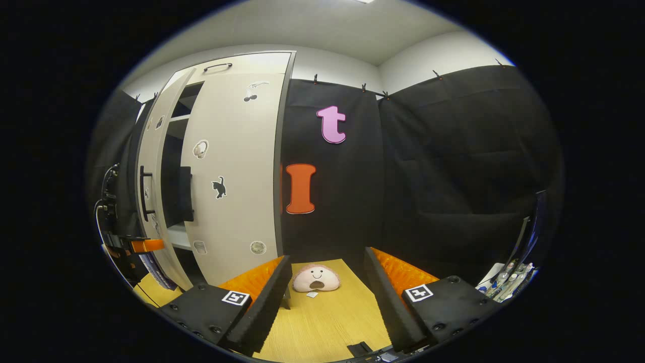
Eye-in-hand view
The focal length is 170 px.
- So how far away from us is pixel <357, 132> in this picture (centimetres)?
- about 106.2 cm
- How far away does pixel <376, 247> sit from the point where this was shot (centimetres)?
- about 108.3 cm
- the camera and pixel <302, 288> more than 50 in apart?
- no
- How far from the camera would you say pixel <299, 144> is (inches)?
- about 37.9 in
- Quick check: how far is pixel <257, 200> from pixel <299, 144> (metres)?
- about 0.648 m
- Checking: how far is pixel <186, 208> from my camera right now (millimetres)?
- about 292 mm
